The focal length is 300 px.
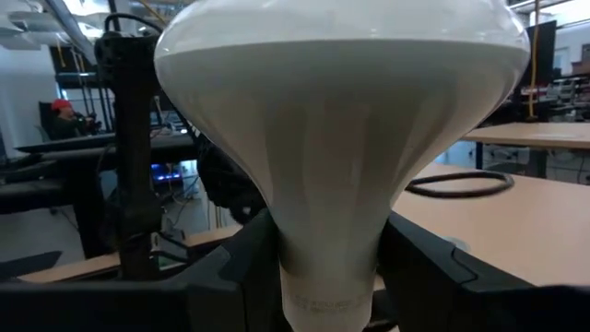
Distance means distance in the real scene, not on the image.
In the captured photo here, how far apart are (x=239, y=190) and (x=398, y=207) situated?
24.09 inches

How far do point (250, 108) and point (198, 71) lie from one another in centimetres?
1.3

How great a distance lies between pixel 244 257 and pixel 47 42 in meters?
6.244

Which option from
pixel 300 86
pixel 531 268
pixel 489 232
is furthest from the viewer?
pixel 489 232

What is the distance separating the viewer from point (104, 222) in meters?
0.490

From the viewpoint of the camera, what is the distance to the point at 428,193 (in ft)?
2.962

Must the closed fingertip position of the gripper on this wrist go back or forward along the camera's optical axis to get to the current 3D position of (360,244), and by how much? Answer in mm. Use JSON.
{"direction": "back", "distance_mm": 23}

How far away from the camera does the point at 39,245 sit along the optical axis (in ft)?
7.829

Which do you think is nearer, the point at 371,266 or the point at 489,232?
the point at 371,266

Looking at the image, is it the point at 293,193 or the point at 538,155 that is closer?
the point at 293,193

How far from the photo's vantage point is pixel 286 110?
6.1 cm

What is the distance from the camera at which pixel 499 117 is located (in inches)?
92.41

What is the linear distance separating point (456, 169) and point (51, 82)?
5.846 metres

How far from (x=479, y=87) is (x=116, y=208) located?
0.535 meters

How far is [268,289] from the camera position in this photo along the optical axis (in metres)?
0.086

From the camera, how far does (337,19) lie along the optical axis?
0.179ft

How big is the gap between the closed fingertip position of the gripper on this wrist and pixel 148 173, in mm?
460

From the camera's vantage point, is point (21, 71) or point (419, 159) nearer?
point (419, 159)

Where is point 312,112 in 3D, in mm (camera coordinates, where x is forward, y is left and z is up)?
(60, -3, 11)

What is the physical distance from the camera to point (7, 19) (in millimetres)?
4293

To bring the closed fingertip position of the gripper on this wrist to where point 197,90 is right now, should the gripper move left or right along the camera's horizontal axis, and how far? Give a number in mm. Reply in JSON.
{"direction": "left", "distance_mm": 32}

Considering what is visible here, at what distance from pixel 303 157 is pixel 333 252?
0.033 metres

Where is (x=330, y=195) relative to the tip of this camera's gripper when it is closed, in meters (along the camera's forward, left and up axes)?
(-0.035, 0.003, 0.011)

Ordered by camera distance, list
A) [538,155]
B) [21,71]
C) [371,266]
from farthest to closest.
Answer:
[21,71] → [538,155] → [371,266]

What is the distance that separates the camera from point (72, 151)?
815mm

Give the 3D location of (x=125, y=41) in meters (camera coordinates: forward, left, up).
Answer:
(0.346, 0.201, 0.146)

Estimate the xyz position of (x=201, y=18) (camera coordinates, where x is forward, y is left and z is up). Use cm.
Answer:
(6.2, 2.0, 3.1)
